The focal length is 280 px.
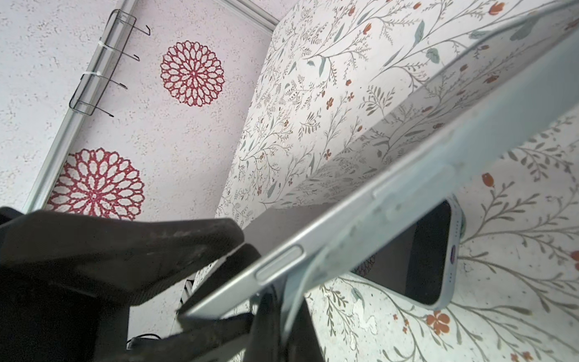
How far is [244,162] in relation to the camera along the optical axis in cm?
64.6

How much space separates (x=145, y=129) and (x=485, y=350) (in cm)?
73.7

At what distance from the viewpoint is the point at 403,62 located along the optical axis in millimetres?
288

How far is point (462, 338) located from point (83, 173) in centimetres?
74.4

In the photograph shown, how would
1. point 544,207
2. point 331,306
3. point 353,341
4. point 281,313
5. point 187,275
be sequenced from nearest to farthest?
point 281,313
point 187,275
point 544,207
point 353,341
point 331,306

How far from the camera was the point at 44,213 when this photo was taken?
91 millimetres

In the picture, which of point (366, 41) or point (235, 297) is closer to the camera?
point (235, 297)

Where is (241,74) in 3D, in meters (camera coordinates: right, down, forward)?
(-0.146, -0.299, 0.806)

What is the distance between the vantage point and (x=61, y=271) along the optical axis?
0.326 ft

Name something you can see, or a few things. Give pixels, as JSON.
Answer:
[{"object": "case", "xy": [534, 82]}]

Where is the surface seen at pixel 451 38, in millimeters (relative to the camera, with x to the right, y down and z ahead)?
(147, -121, 245)

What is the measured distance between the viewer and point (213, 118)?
77.3 centimetres

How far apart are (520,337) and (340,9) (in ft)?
1.503

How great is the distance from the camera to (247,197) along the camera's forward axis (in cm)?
56.0

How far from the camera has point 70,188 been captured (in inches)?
24.43

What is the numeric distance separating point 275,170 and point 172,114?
1.308 feet

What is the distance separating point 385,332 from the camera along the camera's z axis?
0.226 metres
